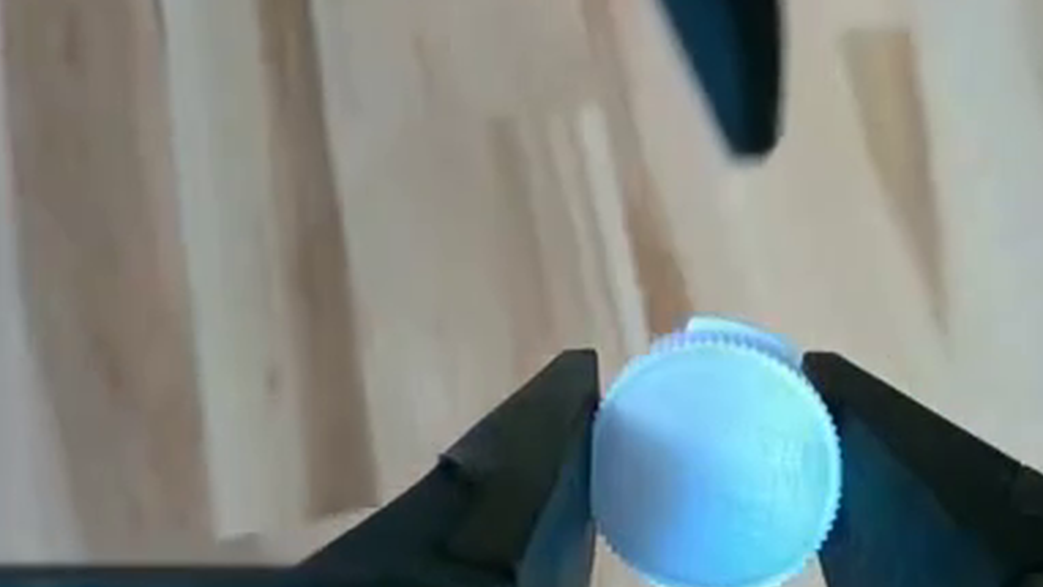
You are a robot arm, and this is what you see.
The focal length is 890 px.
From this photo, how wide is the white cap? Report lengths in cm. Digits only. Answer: 2.6
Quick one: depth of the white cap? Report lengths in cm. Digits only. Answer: 8.7
